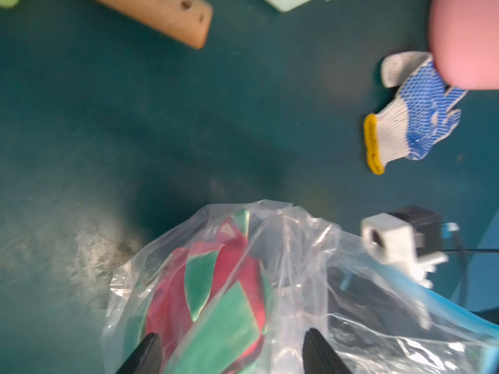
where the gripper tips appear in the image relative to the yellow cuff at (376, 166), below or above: below
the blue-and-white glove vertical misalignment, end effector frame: 4.3 cm up
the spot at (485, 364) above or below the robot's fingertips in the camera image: below
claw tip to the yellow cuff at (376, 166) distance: 27.9 cm
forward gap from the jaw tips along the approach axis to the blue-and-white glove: 21.2 cm
